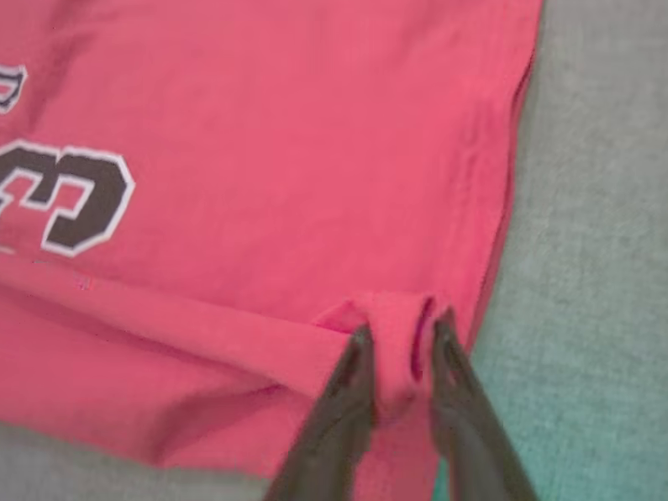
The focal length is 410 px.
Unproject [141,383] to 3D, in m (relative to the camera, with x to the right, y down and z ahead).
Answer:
(-0.062, 0.043, 0.139)

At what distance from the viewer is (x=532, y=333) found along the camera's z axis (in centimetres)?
11.5

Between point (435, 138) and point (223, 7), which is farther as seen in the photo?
point (223, 7)

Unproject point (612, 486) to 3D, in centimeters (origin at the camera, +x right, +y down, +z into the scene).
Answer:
(7.5, 6.4, 9.5)

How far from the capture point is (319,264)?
0.141 m

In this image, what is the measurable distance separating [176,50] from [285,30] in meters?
0.050

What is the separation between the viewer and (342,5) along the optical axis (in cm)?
18.8

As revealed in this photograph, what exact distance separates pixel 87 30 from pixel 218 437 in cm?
20.0

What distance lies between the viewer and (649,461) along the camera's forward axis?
0.310 feet

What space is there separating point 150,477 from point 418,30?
0.624 ft

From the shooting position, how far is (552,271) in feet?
0.391

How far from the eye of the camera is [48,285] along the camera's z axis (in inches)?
6.24

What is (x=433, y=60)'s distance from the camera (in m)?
0.162

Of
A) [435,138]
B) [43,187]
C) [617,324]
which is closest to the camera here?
[617,324]

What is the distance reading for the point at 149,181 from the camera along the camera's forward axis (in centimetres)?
17.5

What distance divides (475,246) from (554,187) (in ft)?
0.111

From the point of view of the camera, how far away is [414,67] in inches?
6.41

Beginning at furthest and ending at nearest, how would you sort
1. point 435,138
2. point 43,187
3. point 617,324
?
1. point 43,187
2. point 435,138
3. point 617,324

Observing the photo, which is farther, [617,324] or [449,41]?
[449,41]

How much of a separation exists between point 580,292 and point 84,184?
189 millimetres

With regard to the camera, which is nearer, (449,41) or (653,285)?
(653,285)

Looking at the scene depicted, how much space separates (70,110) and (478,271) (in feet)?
0.626

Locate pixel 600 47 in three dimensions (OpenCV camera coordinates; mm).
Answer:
(96, -74, 145)
